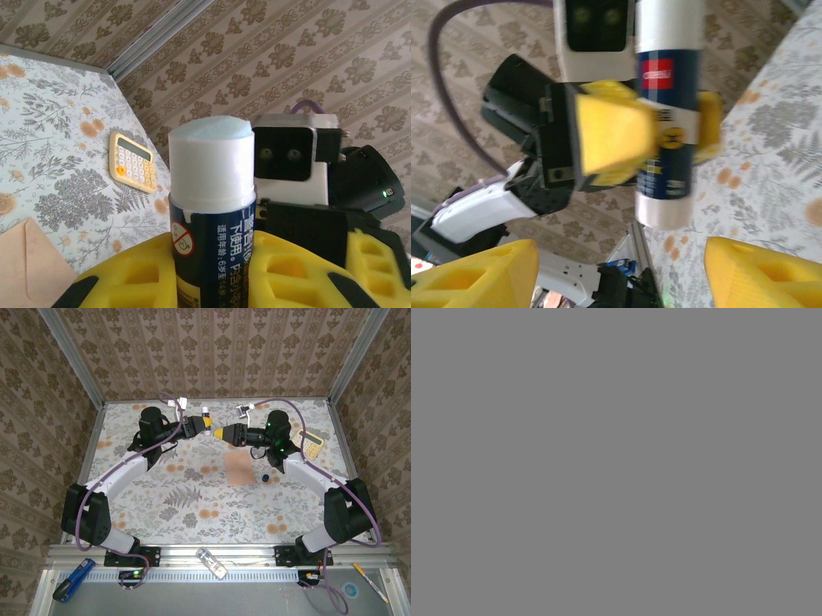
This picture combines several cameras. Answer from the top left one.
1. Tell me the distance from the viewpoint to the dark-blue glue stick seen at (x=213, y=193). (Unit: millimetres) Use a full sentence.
Relative to the camera, the dark-blue glue stick seen at (x=213, y=193) sits at a depth of 60 mm.
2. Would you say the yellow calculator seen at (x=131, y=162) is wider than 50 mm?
yes
